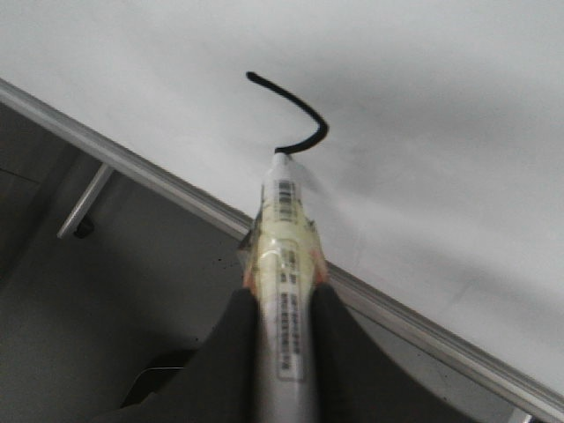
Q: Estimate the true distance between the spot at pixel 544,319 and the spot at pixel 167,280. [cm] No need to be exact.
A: Approximately 105 centimeters.
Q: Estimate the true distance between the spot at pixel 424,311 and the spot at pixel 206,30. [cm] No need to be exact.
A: Approximately 14 centimeters.
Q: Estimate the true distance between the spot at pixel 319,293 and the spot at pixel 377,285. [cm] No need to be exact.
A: Approximately 9 centimeters.
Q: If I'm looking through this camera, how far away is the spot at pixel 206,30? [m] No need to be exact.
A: Close to 0.15 meters.
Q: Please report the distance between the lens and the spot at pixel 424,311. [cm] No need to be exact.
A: It's roughly 19 centimeters from the lens.
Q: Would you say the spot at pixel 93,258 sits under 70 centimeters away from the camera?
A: No
